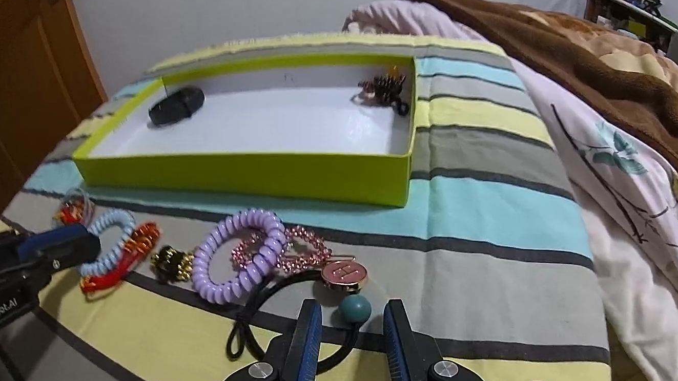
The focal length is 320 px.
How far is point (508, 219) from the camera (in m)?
0.15
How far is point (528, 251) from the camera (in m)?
0.14
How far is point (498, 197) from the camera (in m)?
0.16
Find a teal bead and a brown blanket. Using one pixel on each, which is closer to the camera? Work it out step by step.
Teal bead: pixel (356, 308), depth: about 12.3 cm
Brown blanket: pixel (575, 45), depth: about 40.9 cm
Compare the depths: 12.3 < 40.9
Closer to the camera: teal bead
